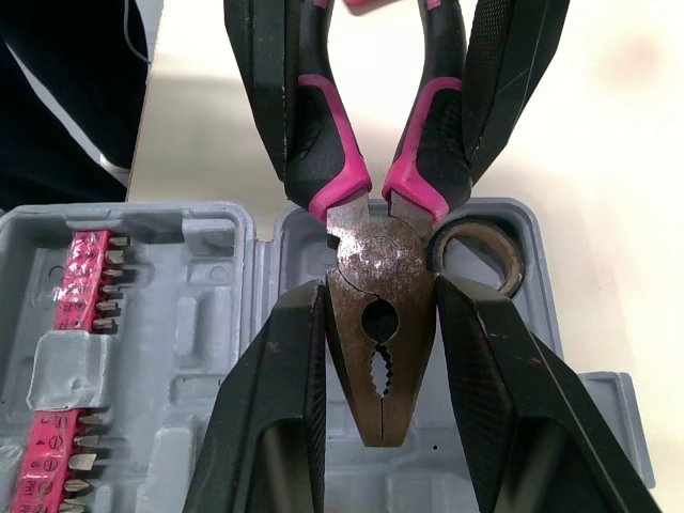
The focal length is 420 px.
Going by depth from the camera, is point (596,231) the nearer one relative to point (68,421)? No.
I want to know how far point (352,350) is from the camera. I'd estimate 90 millimeters.
Could you estimate how far point (497,149) is from the camera? It's about 102 millimeters away.
Need the camera-distance difference: point (434,72) minus point (337,327). It's 24 millimeters farther away.
I want to know how far point (276,124) is from the camera. 98 millimeters.
How far does point (276,124) sit from point (68,421)? 149 millimeters
